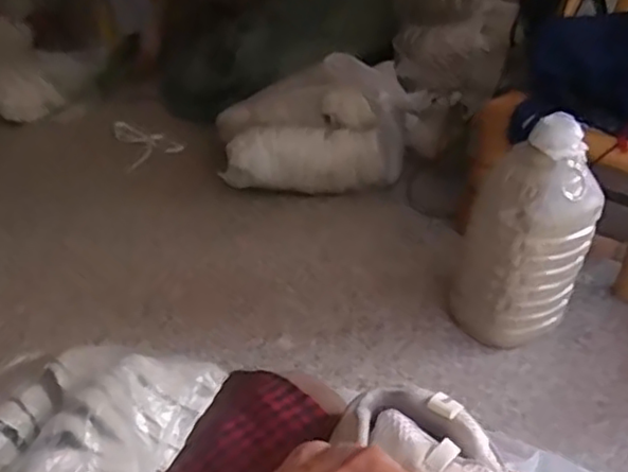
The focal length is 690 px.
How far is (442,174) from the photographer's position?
1.657 m

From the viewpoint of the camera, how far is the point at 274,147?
1.597 meters

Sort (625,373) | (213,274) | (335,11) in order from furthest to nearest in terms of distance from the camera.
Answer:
(335,11)
(213,274)
(625,373)

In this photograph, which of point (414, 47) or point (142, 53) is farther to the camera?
point (142, 53)

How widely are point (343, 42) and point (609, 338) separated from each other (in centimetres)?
133.1

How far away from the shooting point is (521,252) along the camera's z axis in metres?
1.134

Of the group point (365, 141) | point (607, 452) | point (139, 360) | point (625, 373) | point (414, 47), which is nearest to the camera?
point (139, 360)

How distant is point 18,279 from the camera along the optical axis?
4.372 ft

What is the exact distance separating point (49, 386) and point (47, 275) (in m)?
0.560

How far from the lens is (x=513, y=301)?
1167mm

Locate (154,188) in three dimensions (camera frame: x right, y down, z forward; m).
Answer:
(-0.383, -0.113, 1.667)

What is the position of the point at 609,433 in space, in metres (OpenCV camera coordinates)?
(0.474, 0.316, 1.094)

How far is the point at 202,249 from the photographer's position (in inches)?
57.02

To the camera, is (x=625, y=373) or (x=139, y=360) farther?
(x=625, y=373)

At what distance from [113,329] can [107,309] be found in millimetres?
52

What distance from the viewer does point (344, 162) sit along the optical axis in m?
1.648

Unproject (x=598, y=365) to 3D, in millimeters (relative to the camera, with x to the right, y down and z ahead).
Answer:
(506, 229, 1217)

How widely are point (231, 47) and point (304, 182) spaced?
1.814 ft

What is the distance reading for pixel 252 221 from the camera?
1.559 meters

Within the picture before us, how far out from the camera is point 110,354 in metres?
0.875

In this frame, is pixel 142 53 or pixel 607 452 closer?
pixel 607 452

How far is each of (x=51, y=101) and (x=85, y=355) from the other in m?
1.287

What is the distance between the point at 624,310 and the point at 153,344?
93.3 centimetres
